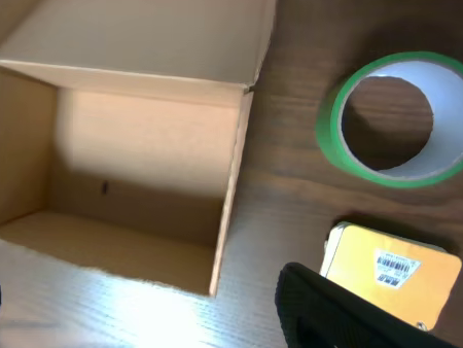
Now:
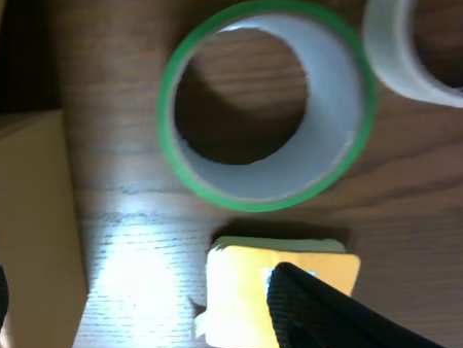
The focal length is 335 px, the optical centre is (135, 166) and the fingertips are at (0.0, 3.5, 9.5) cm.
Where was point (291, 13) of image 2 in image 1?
[437, 63]
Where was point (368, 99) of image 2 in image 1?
out of view
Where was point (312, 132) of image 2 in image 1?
[433, 152]
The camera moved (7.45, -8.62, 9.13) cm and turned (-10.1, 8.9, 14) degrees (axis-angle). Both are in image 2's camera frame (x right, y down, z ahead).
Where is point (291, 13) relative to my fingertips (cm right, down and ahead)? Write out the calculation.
In image 1: (437, 63)
Lens distortion: small
With the camera's turn undone = (437, 63) rotated by (10.1, -8.9, -14) degrees = (337, -53)
Parallax in y = -53 − 13 = -66 px
Pixels from centre = -53 − 166 = -219 px
Depth = (focal length × move down − pixels from centre × move ahead) ÷ parallax = (335 × (-8.62) − (-219) × 9.13) ÷ (-66) = (-2887.7 − (-1999.47)) ÷ (-66) = -888.23 ÷ (-66) = 13.5 cm
Right of the camera = (x − centre x) × depth ÷ focal length = (291 − 135) × 13.5 ÷ 335 = 6.3 cm
Down from the camera = (y − centre y) × depth ÷ focal length = (13 − 166) × 13.5 ÷ 335 = -6.2 cm
Offset = (right, down, depth) − fingertips = (6.3, -6.2, 13.5) − (0.0, 3.5, 9.5) = (6.3, -9.7, 4.0) cm
Between the fingers? no
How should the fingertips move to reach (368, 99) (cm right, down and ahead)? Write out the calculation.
In image 1: out of view, so can't triangulate
Estimated depth ≈ 13.2 cm
Right of the camera = (x − centre x) × depth ÷ focal length = (368 − 135) × 13.2 ÷ 335 = 9.2 cm
Down from the camera = (y − centre y) × depth ÷ focal length = (99 − 166) × 13.2 ÷ 335 = -2.6 cm
Offset = (right, down, depth) − fingertips = (9.2, -2.6, 13.2) − (0.0, 3.5, 9.5) = (9.2, -6.1, 3.7) cm
Between the fingers? no
